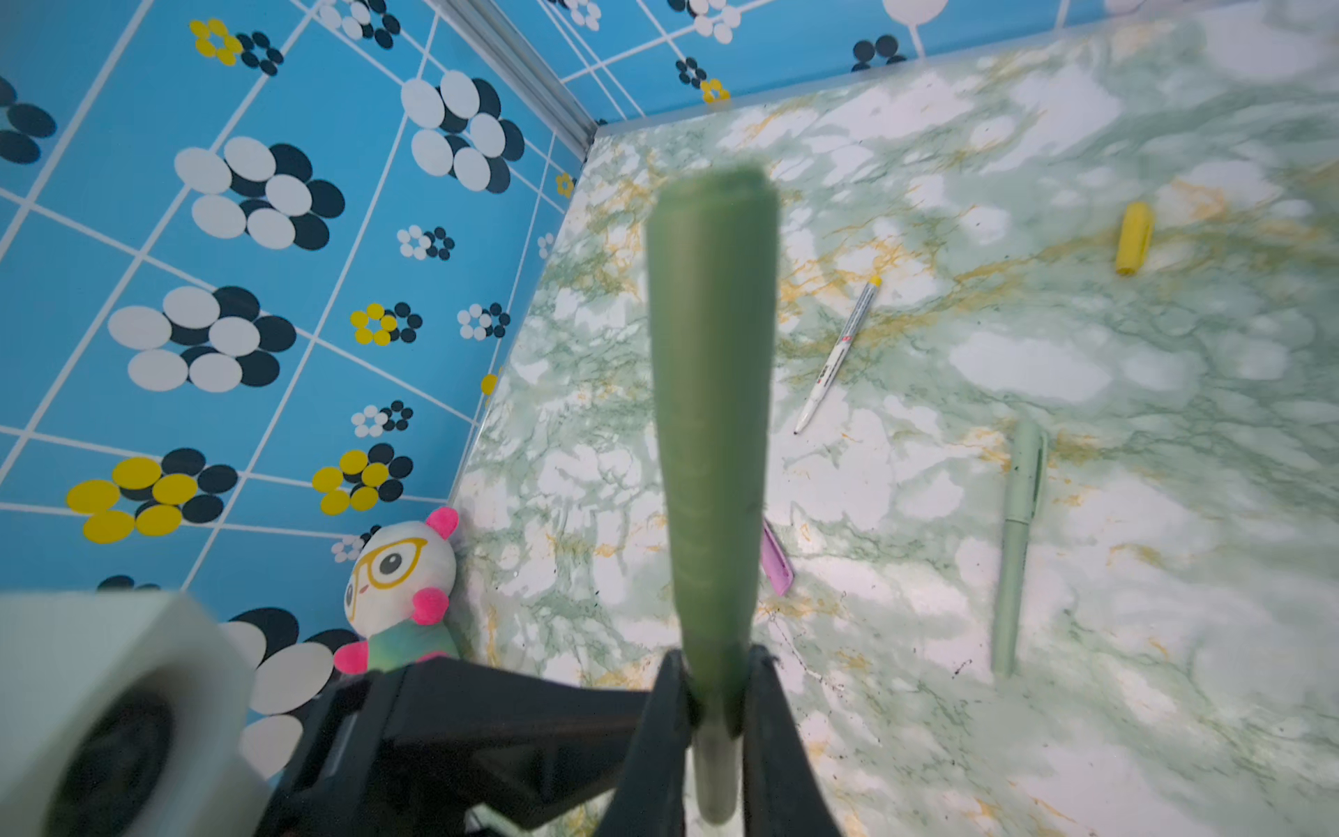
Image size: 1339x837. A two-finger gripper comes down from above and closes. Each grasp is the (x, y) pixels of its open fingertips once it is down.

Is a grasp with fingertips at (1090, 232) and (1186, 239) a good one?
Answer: Yes

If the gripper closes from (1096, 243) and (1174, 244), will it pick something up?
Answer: Yes

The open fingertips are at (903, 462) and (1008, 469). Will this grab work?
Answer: No

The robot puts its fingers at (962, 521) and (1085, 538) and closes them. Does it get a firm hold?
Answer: Yes

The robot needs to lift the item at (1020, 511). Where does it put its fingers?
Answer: [[980, 535], [1054, 553]]

